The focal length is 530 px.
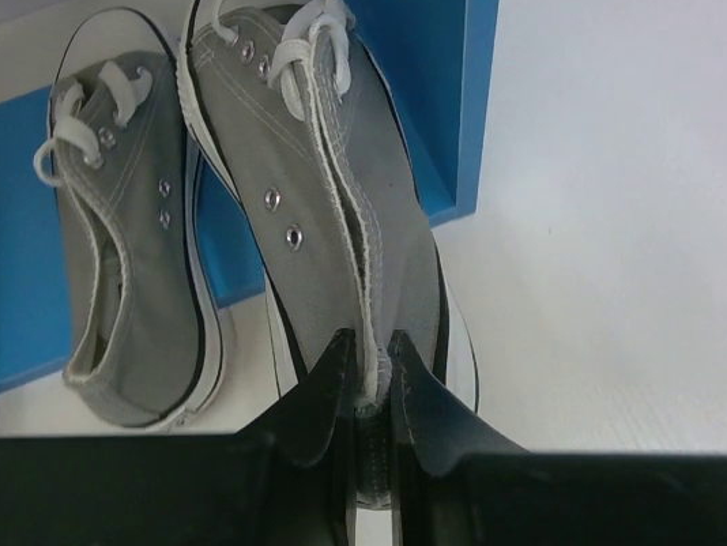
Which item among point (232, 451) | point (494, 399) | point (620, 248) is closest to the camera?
point (232, 451)

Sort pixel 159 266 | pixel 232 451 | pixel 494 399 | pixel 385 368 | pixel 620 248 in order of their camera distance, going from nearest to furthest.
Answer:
1. pixel 232 451
2. pixel 385 368
3. pixel 159 266
4. pixel 494 399
5. pixel 620 248

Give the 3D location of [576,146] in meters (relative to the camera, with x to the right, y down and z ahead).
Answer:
(0.120, -0.072, 0.298)

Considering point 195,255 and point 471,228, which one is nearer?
point 195,255

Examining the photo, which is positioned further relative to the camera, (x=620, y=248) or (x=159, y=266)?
(x=620, y=248)

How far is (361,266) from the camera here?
0.416ft

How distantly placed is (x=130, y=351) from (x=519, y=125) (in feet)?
0.78

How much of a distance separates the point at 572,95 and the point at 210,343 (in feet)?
0.81

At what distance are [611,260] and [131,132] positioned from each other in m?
0.24

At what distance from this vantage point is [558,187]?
0.29m

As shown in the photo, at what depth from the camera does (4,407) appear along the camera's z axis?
27.7cm

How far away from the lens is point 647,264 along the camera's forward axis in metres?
0.26

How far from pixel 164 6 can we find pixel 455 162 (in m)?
0.28

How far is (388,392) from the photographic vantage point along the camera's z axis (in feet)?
0.36

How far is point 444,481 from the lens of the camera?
4.3cm

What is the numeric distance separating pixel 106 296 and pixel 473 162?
0.17 m

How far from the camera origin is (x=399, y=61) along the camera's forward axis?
280mm

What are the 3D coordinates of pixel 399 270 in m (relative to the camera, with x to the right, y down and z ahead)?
(0.009, -0.001, 0.137)

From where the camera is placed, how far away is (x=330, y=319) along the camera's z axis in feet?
0.42

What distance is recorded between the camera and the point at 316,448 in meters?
0.07

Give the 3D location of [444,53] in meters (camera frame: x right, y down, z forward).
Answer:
(0.031, -0.085, 0.205)

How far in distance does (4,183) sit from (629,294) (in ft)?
1.19
